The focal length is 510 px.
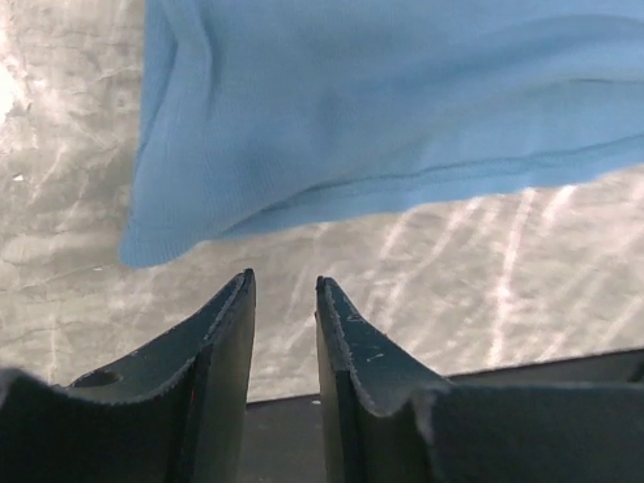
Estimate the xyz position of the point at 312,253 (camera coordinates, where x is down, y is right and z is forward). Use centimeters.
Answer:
(0.5, -0.4, 23.0)

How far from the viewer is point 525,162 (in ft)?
0.83

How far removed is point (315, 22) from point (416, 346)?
18.0 centimetres

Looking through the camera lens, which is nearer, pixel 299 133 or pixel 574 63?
pixel 299 133

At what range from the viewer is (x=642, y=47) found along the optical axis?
0.24 m

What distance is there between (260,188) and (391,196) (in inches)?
2.41

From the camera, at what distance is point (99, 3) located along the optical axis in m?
0.15

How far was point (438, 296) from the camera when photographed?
0.896 ft

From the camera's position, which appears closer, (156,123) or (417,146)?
(156,123)

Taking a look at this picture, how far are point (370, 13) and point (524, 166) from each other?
11.5cm

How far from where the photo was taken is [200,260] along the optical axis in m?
0.21

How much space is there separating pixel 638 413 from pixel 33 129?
0.18 m

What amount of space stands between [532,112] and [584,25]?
43 millimetres

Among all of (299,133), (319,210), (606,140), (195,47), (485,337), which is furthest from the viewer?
(485,337)

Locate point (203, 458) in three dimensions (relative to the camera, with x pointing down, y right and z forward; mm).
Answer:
(36, -20, 84)

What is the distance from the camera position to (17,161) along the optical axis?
166 millimetres

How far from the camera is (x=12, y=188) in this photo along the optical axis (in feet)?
0.56

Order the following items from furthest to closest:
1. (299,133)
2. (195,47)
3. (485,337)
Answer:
(485,337) → (299,133) → (195,47)

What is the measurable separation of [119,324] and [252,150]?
9.1 centimetres

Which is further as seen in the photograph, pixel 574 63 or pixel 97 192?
pixel 574 63

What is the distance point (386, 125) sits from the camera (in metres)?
0.21

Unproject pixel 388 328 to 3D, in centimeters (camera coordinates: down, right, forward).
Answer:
(4.5, 3.5, 27.0)

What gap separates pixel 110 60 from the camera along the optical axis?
0.16m
